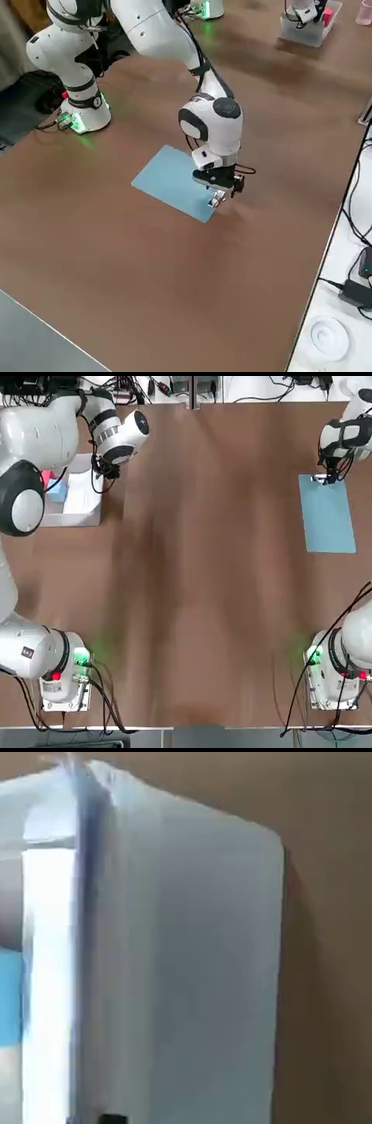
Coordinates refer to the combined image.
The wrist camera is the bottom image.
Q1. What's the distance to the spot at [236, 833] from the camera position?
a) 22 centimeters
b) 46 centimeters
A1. a

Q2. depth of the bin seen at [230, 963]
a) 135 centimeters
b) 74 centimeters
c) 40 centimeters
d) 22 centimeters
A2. d

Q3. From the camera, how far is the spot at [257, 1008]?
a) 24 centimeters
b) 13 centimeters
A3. a

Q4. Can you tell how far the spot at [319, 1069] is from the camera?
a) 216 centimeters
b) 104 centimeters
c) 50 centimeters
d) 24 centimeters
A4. d

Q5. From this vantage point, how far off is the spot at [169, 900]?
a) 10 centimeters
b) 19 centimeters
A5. b

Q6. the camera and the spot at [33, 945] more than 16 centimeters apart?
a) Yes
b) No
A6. a

